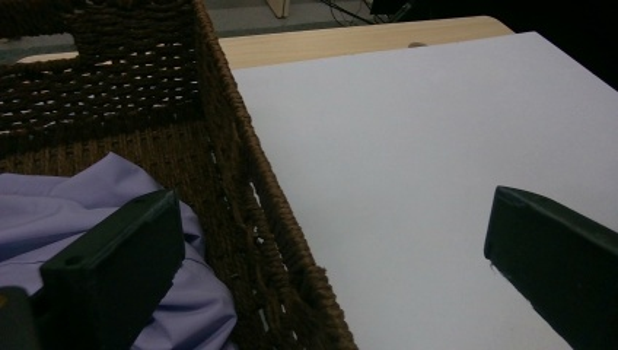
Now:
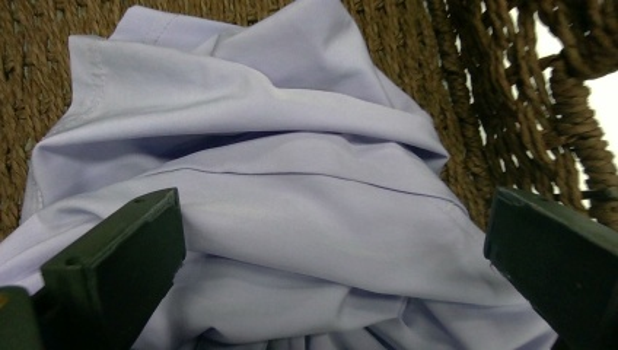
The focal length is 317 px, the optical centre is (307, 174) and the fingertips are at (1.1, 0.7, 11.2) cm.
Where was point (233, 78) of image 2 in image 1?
[53, 206]
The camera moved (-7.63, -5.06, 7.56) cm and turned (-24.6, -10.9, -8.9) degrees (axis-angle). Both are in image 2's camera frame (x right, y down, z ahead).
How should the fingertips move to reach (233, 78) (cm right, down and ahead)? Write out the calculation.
Match in image 1: (53, 206)
Lens distortion: small
With the camera's turn undone = (53, 206) rotated by (24.6, 10.9, 8.9) degrees = (135, 36)
Shift in x = 135 - 233 = -98 px
Pixels from centre = 135 - 307 = -172 px
Depth = (focal length × move right - pixels from centre × move ahead) / shift = (317 × (-7.63) - (-172) × 7.56) / (-98) = (-2418.71 - (-1300.32)) / (-98) = -1118.39 / (-98) = 11.4 cm
Right of the camera = (x - centre x) × depth / focal length = (233 - 307) × 11.4 / 317 = -2.7 cm
Down from the camera = (y - centre y) × depth / focal length = (78 - 174) × 11.4 / 317 = -3.5 cm
From the fingertips = (right, down, depth) - fingertips = (-2.7, -3.5, 11.4) - (1.1, 0.7, 11.2) = (-3.8, -4.2, 0.2) cm
Would the fingertips close on that exact spot? no
